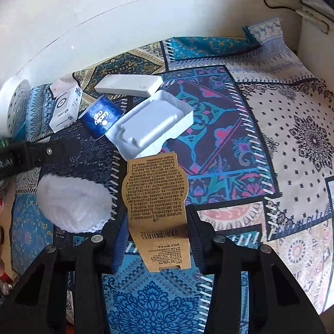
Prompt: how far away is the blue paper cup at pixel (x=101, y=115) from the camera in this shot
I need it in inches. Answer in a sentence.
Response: The blue paper cup at pixel (x=101, y=115) is at a depth of 8.1 inches.

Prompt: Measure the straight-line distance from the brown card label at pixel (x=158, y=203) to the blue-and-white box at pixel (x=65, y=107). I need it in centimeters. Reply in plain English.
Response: Straight-line distance, the brown card label at pixel (x=158, y=203) to the blue-and-white box at pixel (x=65, y=107): 31.4 centimeters.

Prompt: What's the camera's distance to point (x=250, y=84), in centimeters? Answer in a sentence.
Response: Relative to the camera, point (x=250, y=84) sits at a depth of 23.9 centimeters.

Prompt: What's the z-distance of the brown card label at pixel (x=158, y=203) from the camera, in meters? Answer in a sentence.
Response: From the viewpoint of this photo, the brown card label at pixel (x=158, y=203) is 0.104 meters away.

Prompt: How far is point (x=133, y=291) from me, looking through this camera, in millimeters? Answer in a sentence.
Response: The z-distance from the camera to point (x=133, y=291) is 146 millimeters.

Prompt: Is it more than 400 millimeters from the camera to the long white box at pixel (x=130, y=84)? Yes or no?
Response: No.

